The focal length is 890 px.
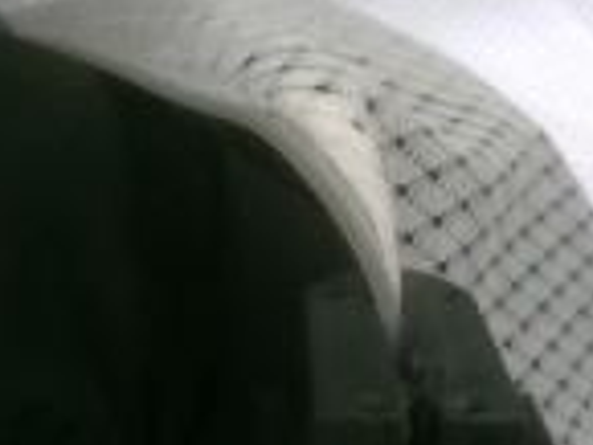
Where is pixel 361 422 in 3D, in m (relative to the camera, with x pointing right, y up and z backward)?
(0.006, -0.018, -0.078)

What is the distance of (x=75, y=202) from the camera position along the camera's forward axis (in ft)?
0.481

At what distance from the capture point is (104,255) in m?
0.145

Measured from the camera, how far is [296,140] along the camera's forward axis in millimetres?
135

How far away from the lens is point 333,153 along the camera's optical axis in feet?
0.435

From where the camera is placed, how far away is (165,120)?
15.7 centimetres

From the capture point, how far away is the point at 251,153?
148 mm

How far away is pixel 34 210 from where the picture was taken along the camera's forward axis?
14.4cm

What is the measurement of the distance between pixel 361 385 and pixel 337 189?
0.048 m

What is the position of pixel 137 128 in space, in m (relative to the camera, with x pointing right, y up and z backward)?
(-0.028, 0.016, -0.157)

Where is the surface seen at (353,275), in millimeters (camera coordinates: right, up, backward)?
(8, -7, -120)

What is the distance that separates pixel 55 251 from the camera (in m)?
0.143

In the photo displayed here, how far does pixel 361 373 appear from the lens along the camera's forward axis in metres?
0.087

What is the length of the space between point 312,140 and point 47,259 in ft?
0.153
